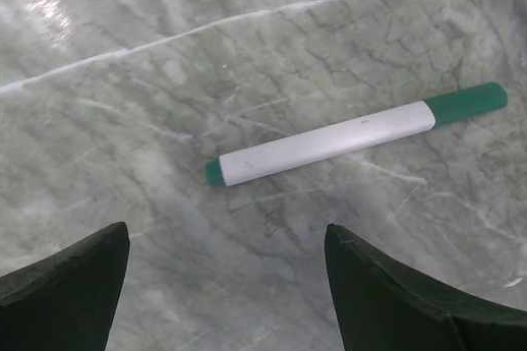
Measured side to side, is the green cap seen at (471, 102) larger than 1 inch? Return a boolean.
False
